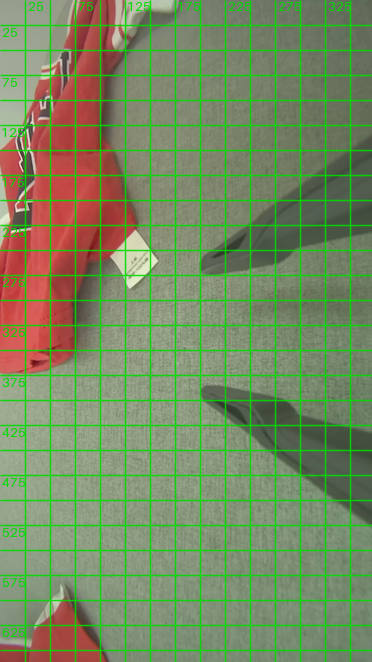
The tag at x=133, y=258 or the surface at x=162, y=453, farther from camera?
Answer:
the tag at x=133, y=258
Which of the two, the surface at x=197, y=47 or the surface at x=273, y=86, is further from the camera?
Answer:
the surface at x=197, y=47
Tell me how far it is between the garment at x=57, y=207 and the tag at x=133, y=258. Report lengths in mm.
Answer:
65 mm
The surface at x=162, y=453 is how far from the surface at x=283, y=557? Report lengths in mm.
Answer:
76 mm
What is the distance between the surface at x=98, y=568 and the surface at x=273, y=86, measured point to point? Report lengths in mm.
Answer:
310 mm
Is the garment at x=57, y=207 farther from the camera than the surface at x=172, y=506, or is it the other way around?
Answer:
the garment at x=57, y=207
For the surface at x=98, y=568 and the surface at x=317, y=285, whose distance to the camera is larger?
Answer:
the surface at x=98, y=568
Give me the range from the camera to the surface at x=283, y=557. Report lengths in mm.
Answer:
114 mm
